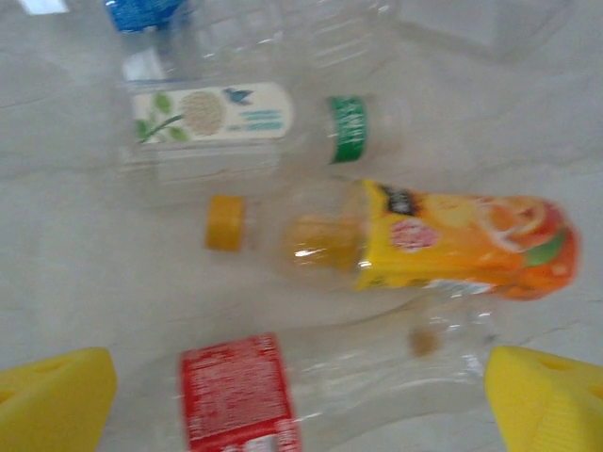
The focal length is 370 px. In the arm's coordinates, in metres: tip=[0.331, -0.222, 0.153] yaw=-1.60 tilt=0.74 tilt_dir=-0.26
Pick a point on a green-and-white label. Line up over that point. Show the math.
Green-and-white label: at (207, 118)
Going straight down, the gripper lands at: (262, 349)
Gap right in the picture ≈ -0.030 m
Gap up in the picture ≈ 0.109 m
Picture right, in the arm's axes = (cos(yaw), sin(yaw)) = (cos(-1.60), sin(-1.60)) = (-0.029, -1.000)
Picture up, in the arm's axes = (-sin(yaw), cos(yaw)) = (1.000, -0.029)
Move = gap right × picture right + gap up × picture up = -0.030 × (-0.029, -1.000) + 0.109 × (1.000, -0.029) = (0.110, 0.027) m
Target = tip + move = (0.331, -0.222) + (0.110, 0.027) = (0.441, -0.195) m
Distance to move = √(0.110² + 0.027²) = 0.113 m
Lined up before the move (within 0.02 m)? 0.113 ≥ 0.02, so no
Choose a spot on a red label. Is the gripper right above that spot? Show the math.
Red label: at (235, 391)
Going straight down, the gripper lands at: (262, 349)
Gap right in the picture ≈ -0.013 m
Gap up in the picture ≈ -0.016 m
Picture right, in the arm's axes = (cos(yaw), sin(yaw)) = (cos(-1.60), sin(-1.60)) = (-0.029, -1.000)
Picture up, in the arm's axes = (-sin(yaw), cos(yaw)) = (1.000, -0.029)
Move = gap right × picture right + gap up × picture up = -0.013 × (-0.029, -1.000) + (-0.016) × (1.000, -0.029) = (-0.016, 0.013) m
Target = tip + move = (0.331, -0.222) + (-0.016, 0.013) = (0.315, -0.209) m
Distance to move = √((-0.016)² + 0.013²) = 0.021 m
Lined up (within 0.02 m)? 0.021 ≥ 0.02, so no
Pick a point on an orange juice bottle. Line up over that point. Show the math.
Orange juice bottle: at (452, 240)
Going straight down, the gripper lands at: (262, 349)
Gap right in the picture ≈ 0.096 m
Gap up in the picture ≈ 0.053 m
Picture right, in the arm's axes = (cos(yaw), sin(yaw)) = (cos(-1.60), sin(-1.60)) = (-0.029, -1.000)
Picture up, in the arm's axes = (-sin(yaw), cos(yaw)) = (1.000, -0.029)
Move = gap right × picture right + gap up × picture up = 0.096 × (-0.029, -1.000) + 0.053 × (1.000, -0.029) = (0.050, -0.098) m
Target = tip + move = (0.331, -0.222) + (0.050, -0.098) = (0.381, -0.320) m
Distance to move = √(0.050² + (-0.098)²) = 0.110 m
Lined up before the move (within 0.02 m)? 0.110 ≥ 0.02, so no
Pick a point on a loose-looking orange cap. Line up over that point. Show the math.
Loose-looking orange cap: at (225, 222)
Going straight down, the gripper lands at: (262, 349)
Gap right in the picture ≈ -0.019 m
Gap up in the picture ≈ 0.061 m
Picture right, in the arm's axes = (cos(yaw), sin(yaw)) = (cos(-1.60), sin(-1.60)) = (-0.029, -1.000)
Picture up, in the arm's axes = (-sin(yaw), cos(yaw)) = (1.000, -0.029)
Move = gap right × picture right + gap up × picture up = -0.019 × (-0.029, -1.000) + 0.061 × (1.000, -0.029) = (0.062, 0.017) m
Target = tip + move = (0.331, -0.222) + (0.062, 0.017) = (0.393, -0.205) m
Distance to move = √(0.062² + 0.017²) = 0.064 m
Lined up before the move (within 0.02 m)? 0.064 ≥ 0.02, so no
